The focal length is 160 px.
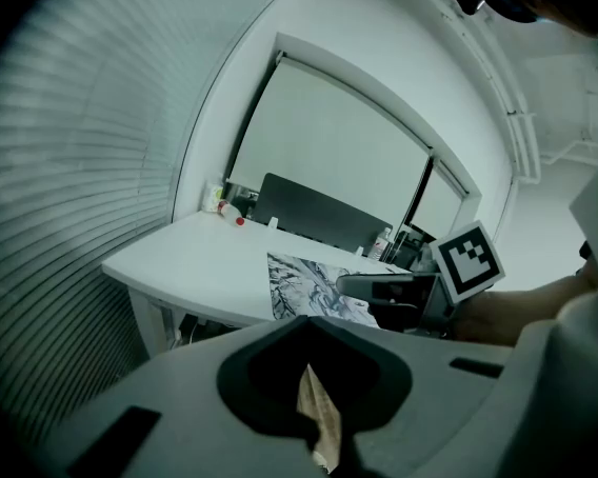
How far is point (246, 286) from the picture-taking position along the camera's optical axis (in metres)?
0.329

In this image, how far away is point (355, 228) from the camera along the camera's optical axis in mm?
855

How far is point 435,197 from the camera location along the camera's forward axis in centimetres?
117.5

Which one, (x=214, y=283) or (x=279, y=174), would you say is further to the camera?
(x=279, y=174)

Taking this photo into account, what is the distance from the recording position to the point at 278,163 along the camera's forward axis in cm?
84.4

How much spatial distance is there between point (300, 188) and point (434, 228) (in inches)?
57.58

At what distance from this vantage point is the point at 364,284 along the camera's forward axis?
0.574 feet

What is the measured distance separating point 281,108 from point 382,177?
0.764 m

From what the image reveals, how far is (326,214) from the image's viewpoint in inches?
31.63

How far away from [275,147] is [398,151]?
83.6cm

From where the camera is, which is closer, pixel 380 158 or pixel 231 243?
pixel 231 243

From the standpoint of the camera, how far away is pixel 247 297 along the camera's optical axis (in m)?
0.299

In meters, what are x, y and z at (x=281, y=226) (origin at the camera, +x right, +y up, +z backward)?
(-0.088, 0.061, -0.797)

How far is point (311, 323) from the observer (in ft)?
0.315

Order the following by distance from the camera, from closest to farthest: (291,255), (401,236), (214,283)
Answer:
(214,283)
(291,255)
(401,236)

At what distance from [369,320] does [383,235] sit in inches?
24.12

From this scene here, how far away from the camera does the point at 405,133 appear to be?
2.873 feet

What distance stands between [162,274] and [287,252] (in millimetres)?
398

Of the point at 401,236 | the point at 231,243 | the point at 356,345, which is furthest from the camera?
the point at 401,236

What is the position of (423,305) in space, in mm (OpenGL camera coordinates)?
(127, -69, -129)

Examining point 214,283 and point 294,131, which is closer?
point 214,283

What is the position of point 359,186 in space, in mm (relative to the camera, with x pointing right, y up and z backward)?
(388, 340, -961)

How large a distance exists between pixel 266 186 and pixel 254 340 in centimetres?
72.2
